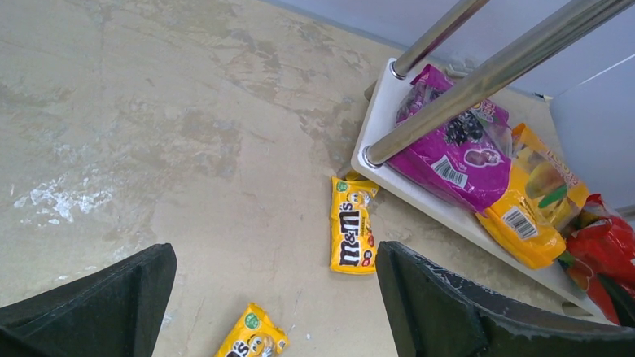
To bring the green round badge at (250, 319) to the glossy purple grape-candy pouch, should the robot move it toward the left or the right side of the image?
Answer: Right
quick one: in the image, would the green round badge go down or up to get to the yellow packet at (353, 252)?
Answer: Up
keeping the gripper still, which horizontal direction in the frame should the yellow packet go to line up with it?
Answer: Left
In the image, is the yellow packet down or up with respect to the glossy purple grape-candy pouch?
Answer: Down
